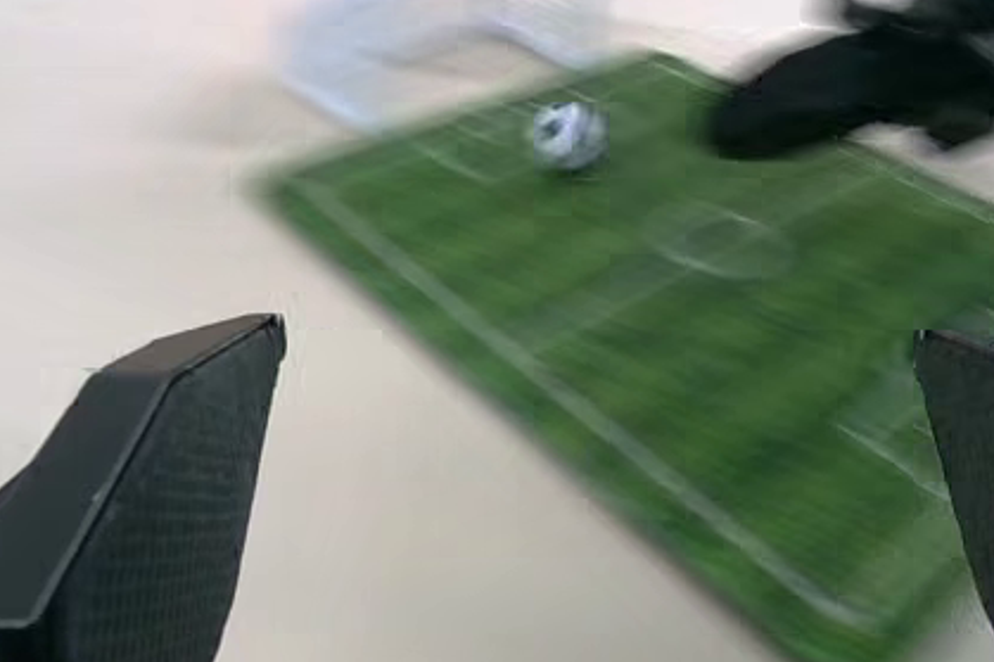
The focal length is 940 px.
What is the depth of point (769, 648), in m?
0.18
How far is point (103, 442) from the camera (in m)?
0.07
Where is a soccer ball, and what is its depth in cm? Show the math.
Location: (568, 136)
Opposite edges: (530, 136), (606, 136)
Size in pixels = 606 - 530 = 76 px
True size ~ 2.7 cm
Depth = focal length * true size / size in pixels = 940 * 2.7 / 76 = 33.4 cm
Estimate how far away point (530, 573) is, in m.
0.19
